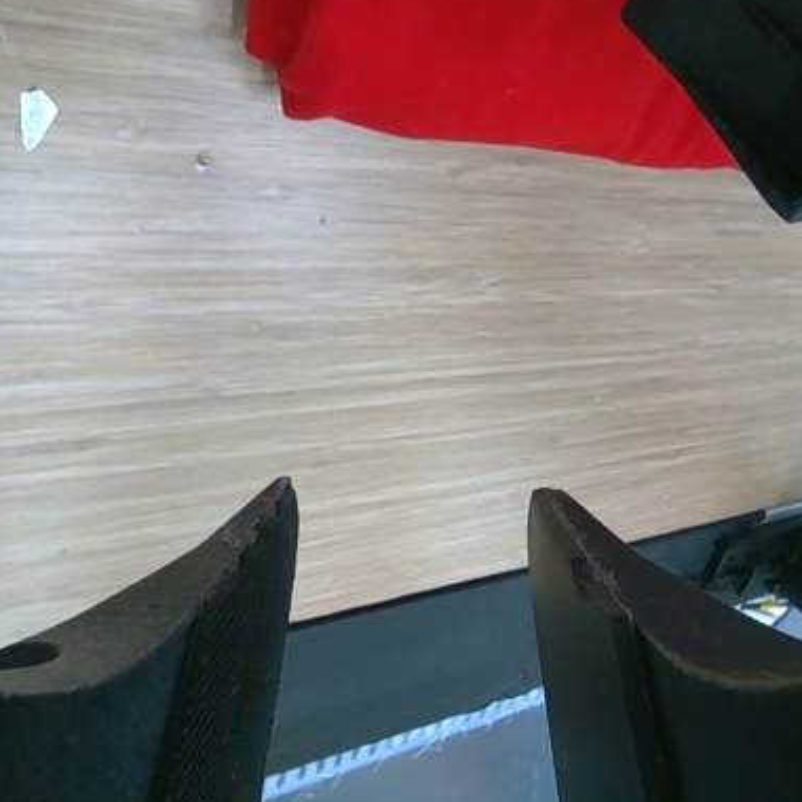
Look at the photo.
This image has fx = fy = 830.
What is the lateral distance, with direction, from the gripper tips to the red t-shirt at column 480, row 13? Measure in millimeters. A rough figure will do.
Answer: Estimate: 16 mm to the right.
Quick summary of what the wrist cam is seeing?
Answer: A light wood-grain surface seen between two dark gripper fingers, with some cloth and a black object at the top edge.
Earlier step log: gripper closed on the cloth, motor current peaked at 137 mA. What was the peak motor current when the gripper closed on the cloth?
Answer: It peaked at 137 mA.
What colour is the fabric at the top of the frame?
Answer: Bright red.
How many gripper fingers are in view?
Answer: Two gripper fingers are in view.
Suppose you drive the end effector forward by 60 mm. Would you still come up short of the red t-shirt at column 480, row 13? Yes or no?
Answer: Yes
